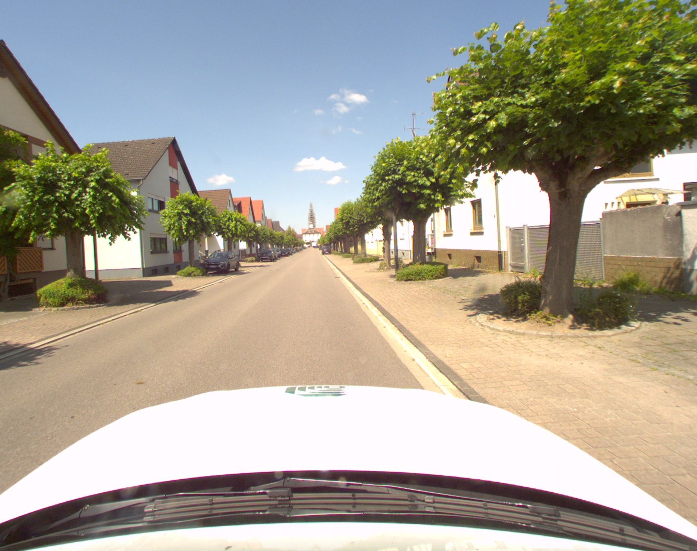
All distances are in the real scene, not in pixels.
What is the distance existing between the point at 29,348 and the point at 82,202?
17.7 feet

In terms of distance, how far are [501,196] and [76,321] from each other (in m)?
14.3

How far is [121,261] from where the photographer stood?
2183 centimetres

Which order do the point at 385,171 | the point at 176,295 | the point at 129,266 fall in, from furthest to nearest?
the point at 129,266 → the point at 176,295 → the point at 385,171

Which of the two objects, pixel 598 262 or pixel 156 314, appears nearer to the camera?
pixel 156 314

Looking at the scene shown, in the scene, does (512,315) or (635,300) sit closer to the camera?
(512,315)

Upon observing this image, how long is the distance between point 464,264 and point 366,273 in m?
4.66

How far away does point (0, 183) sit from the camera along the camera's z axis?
1027cm

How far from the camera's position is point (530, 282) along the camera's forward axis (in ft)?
23.7

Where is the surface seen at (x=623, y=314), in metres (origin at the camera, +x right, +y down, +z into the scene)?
(4.23, 0.56, 6.31)

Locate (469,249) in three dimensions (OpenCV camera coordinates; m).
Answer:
(5.50, -1.23, 17.84)

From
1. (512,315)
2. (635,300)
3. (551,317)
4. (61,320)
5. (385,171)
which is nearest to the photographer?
(551,317)

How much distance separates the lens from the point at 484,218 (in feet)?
52.5

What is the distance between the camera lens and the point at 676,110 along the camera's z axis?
16.1 ft

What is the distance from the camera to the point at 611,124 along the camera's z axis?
15.9 ft

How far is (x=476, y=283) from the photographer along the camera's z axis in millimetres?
11932

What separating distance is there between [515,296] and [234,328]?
523 cm

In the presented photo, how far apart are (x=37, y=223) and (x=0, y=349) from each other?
25.5ft

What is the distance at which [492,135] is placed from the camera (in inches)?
216

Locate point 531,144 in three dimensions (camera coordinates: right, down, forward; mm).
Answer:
(2750, -1978, 5795)

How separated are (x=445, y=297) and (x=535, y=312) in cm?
313

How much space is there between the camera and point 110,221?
11039 millimetres

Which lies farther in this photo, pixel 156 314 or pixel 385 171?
pixel 385 171
